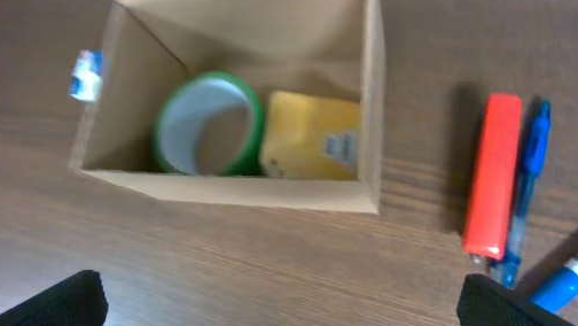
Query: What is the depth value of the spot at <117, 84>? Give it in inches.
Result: 11.0 inches
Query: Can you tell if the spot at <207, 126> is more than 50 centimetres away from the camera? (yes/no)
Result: no
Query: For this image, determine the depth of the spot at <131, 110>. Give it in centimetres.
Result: 29.3 centimetres
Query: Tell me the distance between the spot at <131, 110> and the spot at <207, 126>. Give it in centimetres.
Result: 6.9 centimetres
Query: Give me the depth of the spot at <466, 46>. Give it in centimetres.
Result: 29.4 centimetres
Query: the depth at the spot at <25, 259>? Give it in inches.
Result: 14.2 inches
